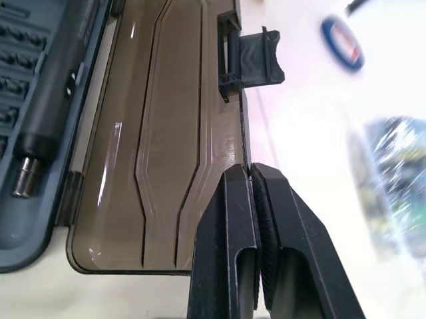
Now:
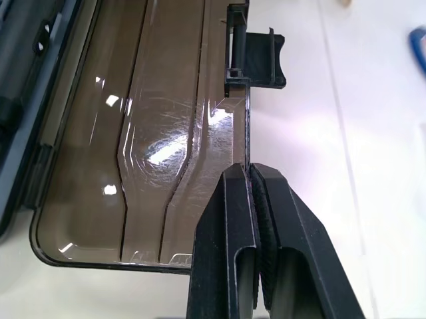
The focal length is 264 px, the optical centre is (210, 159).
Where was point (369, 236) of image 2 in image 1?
hidden
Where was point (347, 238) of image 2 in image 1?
hidden
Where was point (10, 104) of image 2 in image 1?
moved
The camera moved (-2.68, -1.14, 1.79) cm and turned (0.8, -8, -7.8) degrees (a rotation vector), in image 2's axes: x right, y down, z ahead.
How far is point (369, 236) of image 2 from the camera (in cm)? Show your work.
In image 1: hidden, so can't triangulate
Estimated depth: about 21.6 cm
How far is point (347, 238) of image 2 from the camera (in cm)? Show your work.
In image 1: hidden, so can't triangulate
Estimated depth: about 20.1 cm
